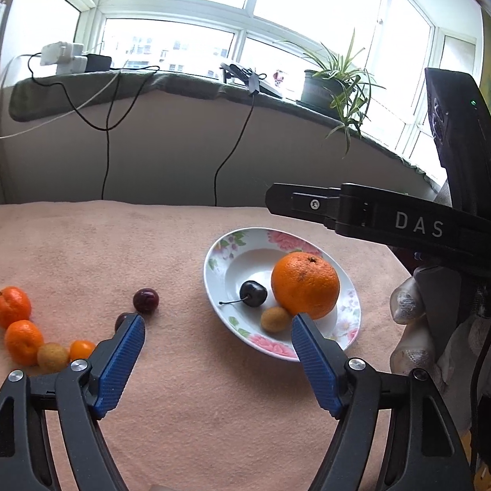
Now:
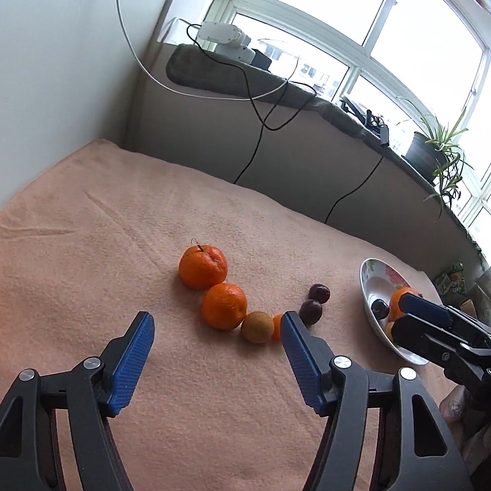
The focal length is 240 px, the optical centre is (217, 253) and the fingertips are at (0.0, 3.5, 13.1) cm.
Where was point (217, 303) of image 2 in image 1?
[7, 343]
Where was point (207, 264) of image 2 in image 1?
[1, 306]
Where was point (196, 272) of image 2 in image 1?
out of view
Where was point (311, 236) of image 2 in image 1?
[160, 228]
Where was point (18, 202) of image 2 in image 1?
out of view
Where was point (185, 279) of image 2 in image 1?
out of view
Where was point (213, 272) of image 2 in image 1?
[7, 313]
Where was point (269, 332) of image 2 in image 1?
[52, 364]
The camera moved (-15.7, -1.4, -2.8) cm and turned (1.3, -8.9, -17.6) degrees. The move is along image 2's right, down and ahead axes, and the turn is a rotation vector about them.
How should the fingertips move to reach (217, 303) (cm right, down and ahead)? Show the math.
In image 1: (7, 343)
Lens distortion: too large to triangulate
Estimated depth: about 17.4 cm
Right of the camera = (x - centre x) * depth / focal length = (217 - 217) * 17.4 / 240 = 0.0 cm
Down from the camera = (y - centre y) * depth / focal length = (303 - 253) * 17.4 / 240 = 3.6 cm
Offset = (right, down, depth) - fingertips = (0.0, 3.6, 17.4) - (0.0, 3.5, 13.1) = (0.0, 0.1, 4.3) cm
Between the fingers? no
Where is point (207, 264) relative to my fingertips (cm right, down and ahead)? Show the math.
In image 1: (1, 306)
Lens distortion: too large to triangulate
Estimated depth: about 19.2 cm
Right of the camera = (x - centre x) * depth / focal length = (207 - 217) * 19.2 / 240 = -0.8 cm
Down from the camera = (y - centre y) * depth / focal length = (264 - 253) * 19.2 / 240 = 0.9 cm
Offset = (right, down, depth) - fingertips = (-0.8, 0.9, 19.2) - (0.0, 3.5, 13.1) = (-0.8, -2.6, 6.1) cm
Between the fingers? no
